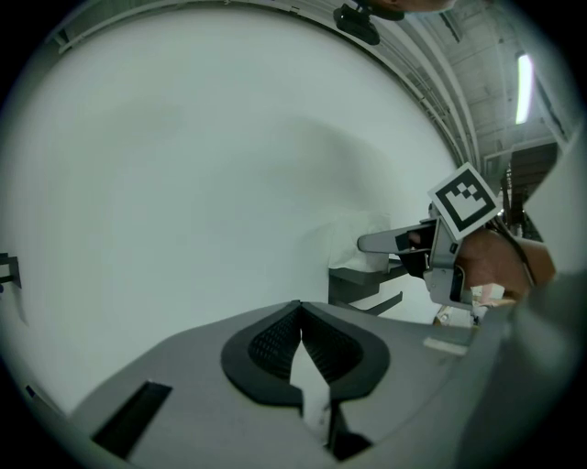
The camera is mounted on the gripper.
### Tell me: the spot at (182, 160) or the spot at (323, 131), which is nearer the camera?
spot at (182, 160)

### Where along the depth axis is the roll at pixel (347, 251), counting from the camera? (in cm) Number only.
22.7

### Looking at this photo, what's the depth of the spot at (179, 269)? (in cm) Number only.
17.4

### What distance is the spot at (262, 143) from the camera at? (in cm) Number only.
22.3

